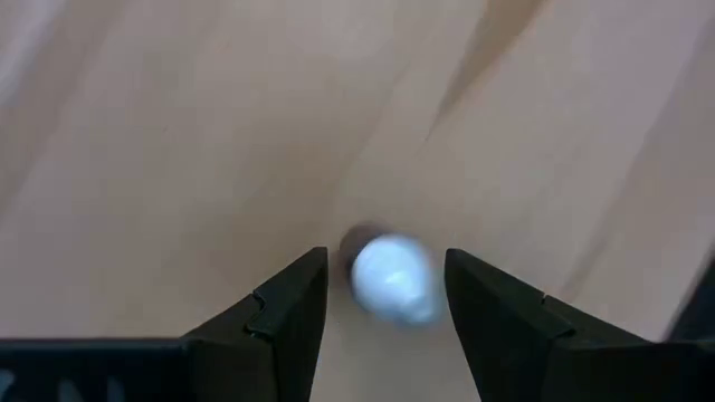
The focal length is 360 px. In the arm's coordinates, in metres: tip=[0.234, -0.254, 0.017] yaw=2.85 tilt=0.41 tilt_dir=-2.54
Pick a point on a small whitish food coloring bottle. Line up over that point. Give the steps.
Small whitish food coloring bottle: pixel (391, 277)
Where the gripper would land: (393, 267)
Gap right in the image: about -0.003 m
Gap up in the image: about -0.002 m
Image right, in the arm's axes = (cos(yaw), sin(yaw)) = (cos(2.85), sin(2.85)) = (-0.958, 0.287)
Image up, in the arm's axes = (-sin(yaw), cos(yaw)) = (-0.287, -0.958)
Move = gap right * image right + gap up * image up = -0.003 * (-0.958, 0.287) + (-0.002) * (-0.287, -0.958) = (0.003, 0.001) m
Goal = tip + move = (0.234, -0.254) + (0.003, 0.001) = (0.237, -0.253) m
Length of the move = sqrt(0.003^2 + 0.001^2) = 0.003 m
Lined up already (within 0.02 m)? 0.003 < 0.02, so yes
